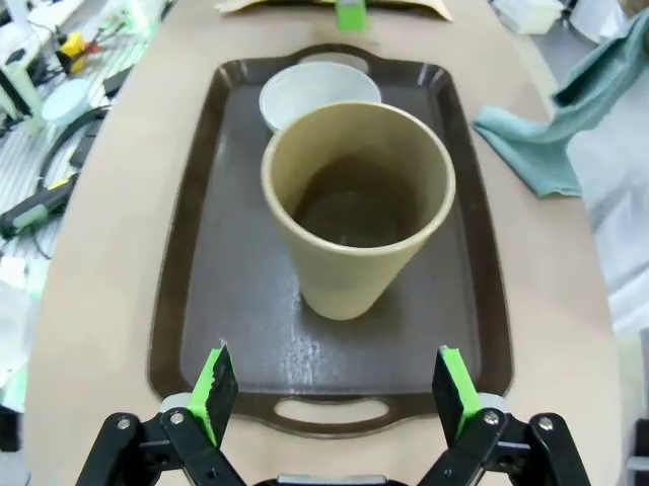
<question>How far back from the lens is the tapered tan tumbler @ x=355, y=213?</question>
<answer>It's about 26.0 centimetres away.</answer>
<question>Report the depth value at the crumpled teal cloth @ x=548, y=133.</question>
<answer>32.2 centimetres from the camera.</answer>
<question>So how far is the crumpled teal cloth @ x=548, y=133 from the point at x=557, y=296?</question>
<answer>Roughly 16.9 centimetres in a straight line.</answer>
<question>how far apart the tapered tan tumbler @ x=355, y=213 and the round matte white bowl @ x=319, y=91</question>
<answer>roughly 16.8 centimetres</answer>
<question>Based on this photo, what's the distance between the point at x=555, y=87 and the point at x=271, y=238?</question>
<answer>Roughly 221.1 centimetres.</answer>
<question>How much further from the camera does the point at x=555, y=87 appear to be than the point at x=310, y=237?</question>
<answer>About 157.8 centimetres further away.</answer>
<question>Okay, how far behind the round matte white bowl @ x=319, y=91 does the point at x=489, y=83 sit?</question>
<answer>by 7.9 centimetres</answer>
